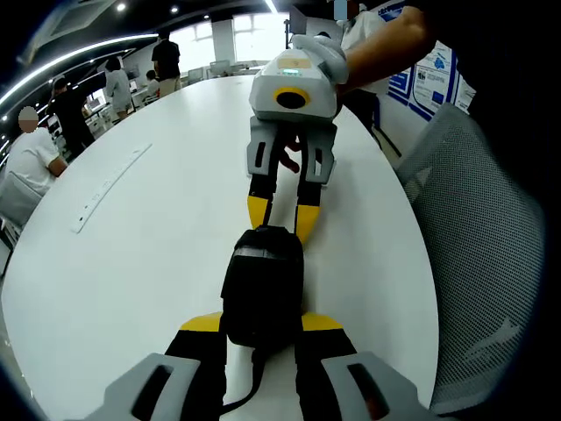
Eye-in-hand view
What's the depth of pixel (384, 149) in this frame? I need it in mm. A rough figure will do. Number only.
Answer: 2119
How far back from the lens is pixel (337, 145)? I need it in mm. A rough figure will do. Number only.
Answer: 326
What's the distance from my viewpoint to pixel (221, 97)? I need it in mm. A rough figure will do. Number only.
Answer: 645
